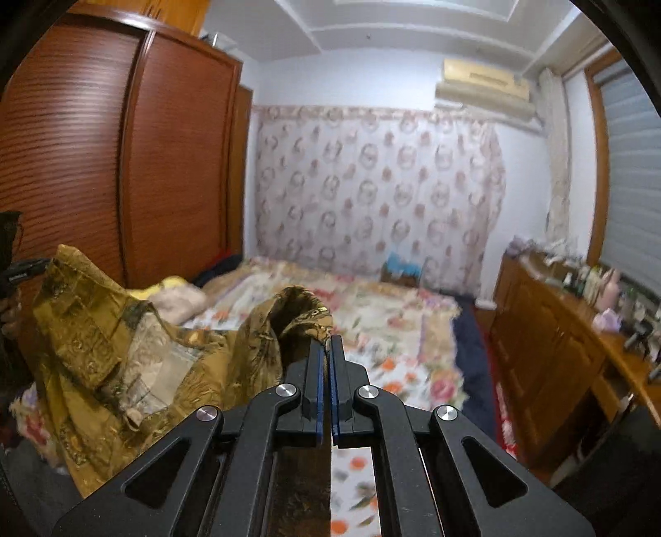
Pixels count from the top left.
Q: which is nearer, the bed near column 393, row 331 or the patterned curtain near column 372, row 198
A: The bed
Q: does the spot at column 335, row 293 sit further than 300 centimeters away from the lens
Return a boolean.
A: False
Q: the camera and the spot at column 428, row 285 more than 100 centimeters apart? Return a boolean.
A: True
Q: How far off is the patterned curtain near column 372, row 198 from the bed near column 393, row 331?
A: Roughly 134 centimeters
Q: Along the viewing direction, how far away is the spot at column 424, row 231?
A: Roughly 202 centimeters
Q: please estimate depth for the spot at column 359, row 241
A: Roughly 223 centimeters
